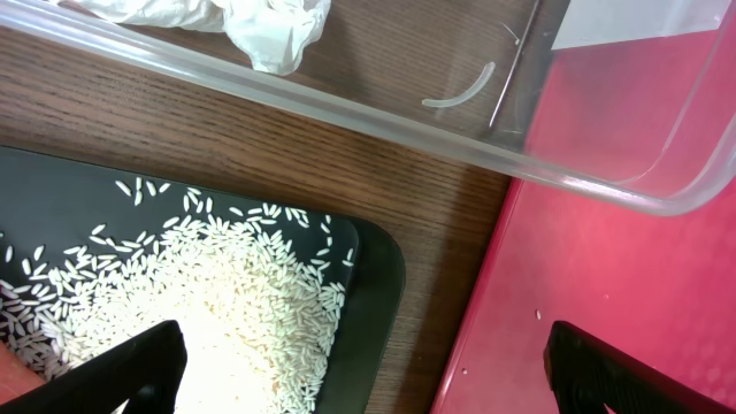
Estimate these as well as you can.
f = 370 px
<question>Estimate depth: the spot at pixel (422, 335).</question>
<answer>Looking through the camera, the spot at pixel (422, 335) is about 20.6 centimeters away.</answer>
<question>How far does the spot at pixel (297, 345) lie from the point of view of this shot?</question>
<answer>The camera sees the spot at pixel (297, 345) at a depth of 18.4 centimeters.</answer>
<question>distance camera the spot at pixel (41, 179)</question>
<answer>The camera sees the spot at pixel (41, 179) at a depth of 14.3 centimeters.</answer>
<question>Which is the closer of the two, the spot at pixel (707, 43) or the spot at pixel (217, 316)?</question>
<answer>Measured from the camera, the closer of the spot at pixel (707, 43) and the spot at pixel (217, 316) is the spot at pixel (707, 43).</answer>
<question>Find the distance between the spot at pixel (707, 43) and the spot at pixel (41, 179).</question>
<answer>The distance from the spot at pixel (707, 43) to the spot at pixel (41, 179) is 22.5 centimeters.</answer>
